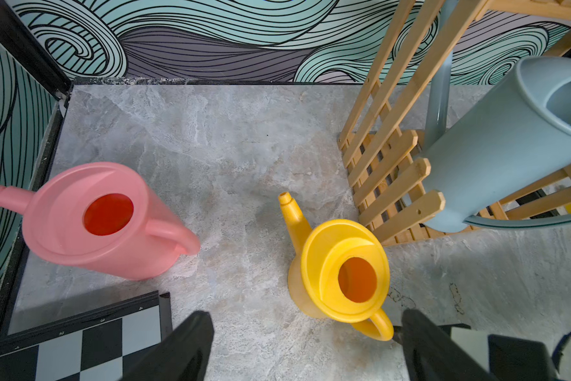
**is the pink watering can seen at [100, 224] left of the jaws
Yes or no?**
yes

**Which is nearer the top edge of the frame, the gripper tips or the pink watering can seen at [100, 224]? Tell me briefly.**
The pink watering can seen at [100, 224] is closer to the top edge than the gripper tips.

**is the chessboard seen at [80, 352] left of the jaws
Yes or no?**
yes

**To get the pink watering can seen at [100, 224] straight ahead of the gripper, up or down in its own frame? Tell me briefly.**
Move down.

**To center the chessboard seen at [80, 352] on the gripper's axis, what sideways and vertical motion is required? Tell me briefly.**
Shift 0.226 m to the left and 0.139 m down.

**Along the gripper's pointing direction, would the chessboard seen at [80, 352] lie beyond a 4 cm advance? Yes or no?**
yes

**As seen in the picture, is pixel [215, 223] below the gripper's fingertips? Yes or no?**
No.

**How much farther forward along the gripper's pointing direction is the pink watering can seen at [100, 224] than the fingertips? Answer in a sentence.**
The along-axis distance from the fingertips to the pink watering can seen at [100, 224] works out to 0.116 m.

